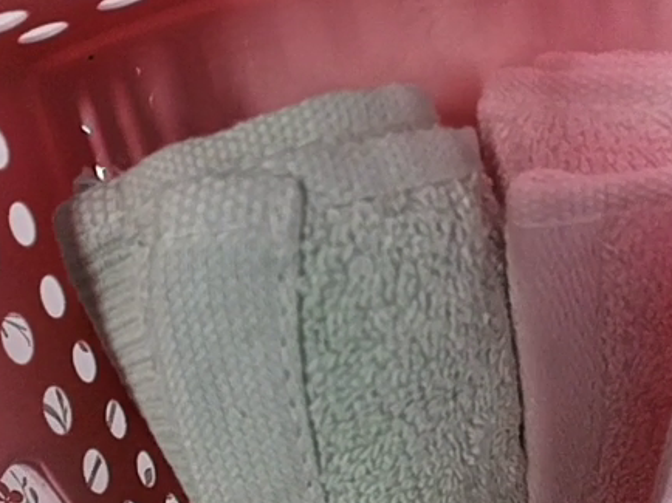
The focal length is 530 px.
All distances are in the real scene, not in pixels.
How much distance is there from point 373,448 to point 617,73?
0.063 m

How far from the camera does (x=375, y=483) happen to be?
6.5 cm

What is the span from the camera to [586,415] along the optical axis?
0.071m

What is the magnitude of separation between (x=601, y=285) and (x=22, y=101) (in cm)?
10.1

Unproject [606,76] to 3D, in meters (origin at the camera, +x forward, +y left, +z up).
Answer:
(0.067, -0.039, 0.026)

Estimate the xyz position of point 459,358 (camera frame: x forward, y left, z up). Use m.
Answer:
(0.069, -0.017, -0.014)

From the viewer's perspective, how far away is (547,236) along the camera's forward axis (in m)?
0.066

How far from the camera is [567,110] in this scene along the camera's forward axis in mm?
69

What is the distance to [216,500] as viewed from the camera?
0.062m

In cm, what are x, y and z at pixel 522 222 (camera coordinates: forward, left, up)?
(6.6, -2.4, 0.4)

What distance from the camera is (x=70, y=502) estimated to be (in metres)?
0.074

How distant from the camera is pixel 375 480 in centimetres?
6.5

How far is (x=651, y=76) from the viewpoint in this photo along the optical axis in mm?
64

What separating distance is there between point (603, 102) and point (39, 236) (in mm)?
95

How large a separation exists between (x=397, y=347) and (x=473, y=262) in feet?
0.049

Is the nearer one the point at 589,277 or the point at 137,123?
the point at 589,277

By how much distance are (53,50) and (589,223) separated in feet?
0.304

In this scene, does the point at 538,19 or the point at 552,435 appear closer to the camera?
the point at 552,435

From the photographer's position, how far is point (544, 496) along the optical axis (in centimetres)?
7.9

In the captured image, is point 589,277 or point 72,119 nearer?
point 589,277
